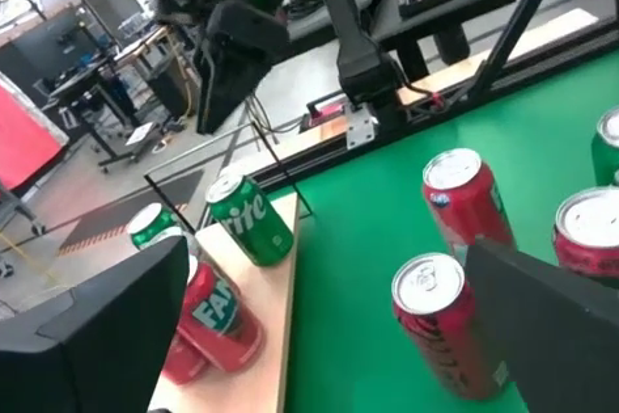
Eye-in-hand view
<question>Sweeping the green Sprite can near (244, 211) farther from the red can near (610, 231): fingers go on which side of the green Sprite can near (244, 211), left or right, in the camera view?</question>
<answer>Right</answer>
<question>Putting the green Sprite can near (244, 211) into the spot the red can near (610, 231) currently occupies means moving it which way in the image, left or right?</question>
<answer>Right</answer>
<question>Suppose a leash fixed at the camera lets a toy go as far as the green Sprite can near (244, 211) at most. Could the toy get to the red can near (610, 231)?</question>
<answer>Yes</answer>
<question>Were both items moved onto the same ray from the camera without changing their distances, which would be the occluder, the red can near (610, 231) or the green Sprite can near (244, 211)?</question>
<answer>The red can</answer>
